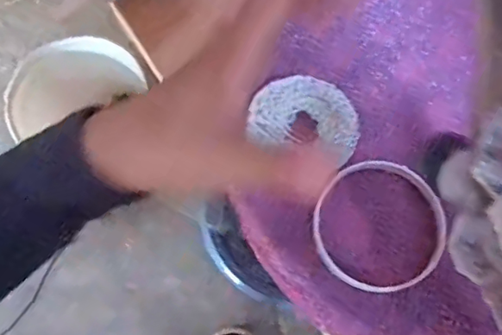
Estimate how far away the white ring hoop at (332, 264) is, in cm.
36.6
